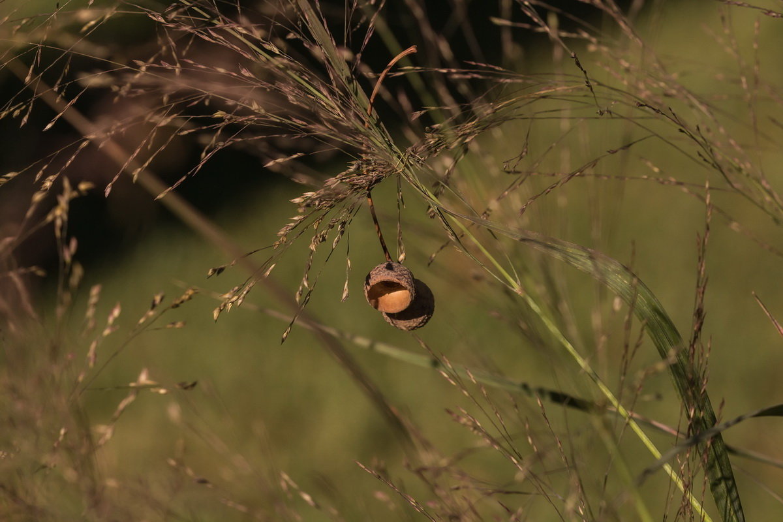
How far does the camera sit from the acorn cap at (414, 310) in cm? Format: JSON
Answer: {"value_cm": 30.8}
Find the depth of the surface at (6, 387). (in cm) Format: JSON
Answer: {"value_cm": 31.5}
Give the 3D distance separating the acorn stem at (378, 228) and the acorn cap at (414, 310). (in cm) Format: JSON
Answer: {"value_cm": 3.4}
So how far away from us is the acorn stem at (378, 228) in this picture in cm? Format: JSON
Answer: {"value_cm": 28.4}
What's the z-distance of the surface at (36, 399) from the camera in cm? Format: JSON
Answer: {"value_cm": 31.0}
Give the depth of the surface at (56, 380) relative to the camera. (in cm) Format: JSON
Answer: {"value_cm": 31.3}
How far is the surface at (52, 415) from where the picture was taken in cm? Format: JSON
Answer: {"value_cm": 31.0}
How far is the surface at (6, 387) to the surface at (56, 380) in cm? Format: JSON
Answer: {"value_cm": 1.5}
